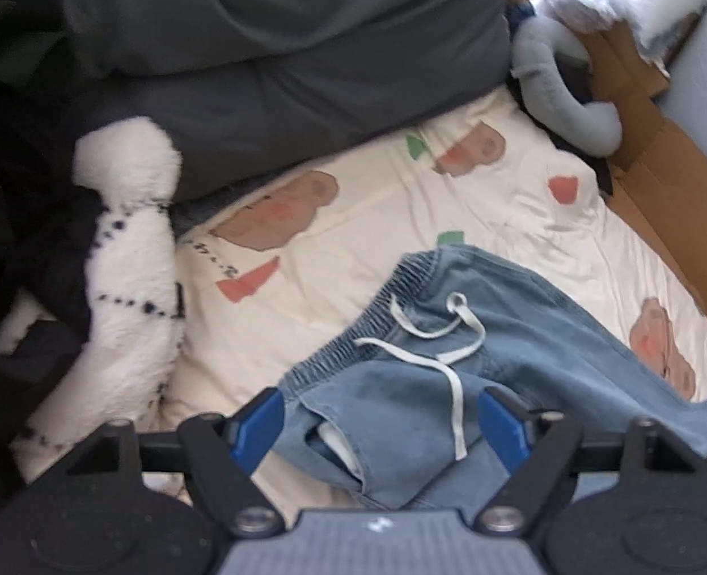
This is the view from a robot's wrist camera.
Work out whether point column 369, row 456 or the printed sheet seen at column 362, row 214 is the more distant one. the printed sheet seen at column 362, row 214
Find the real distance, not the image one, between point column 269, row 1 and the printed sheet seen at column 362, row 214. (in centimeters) 32.9 cm
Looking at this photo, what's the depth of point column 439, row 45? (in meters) 0.569 m
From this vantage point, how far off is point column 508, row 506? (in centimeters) 6.0 cm
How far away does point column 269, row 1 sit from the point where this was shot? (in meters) 0.413 m
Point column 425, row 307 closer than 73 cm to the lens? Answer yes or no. yes
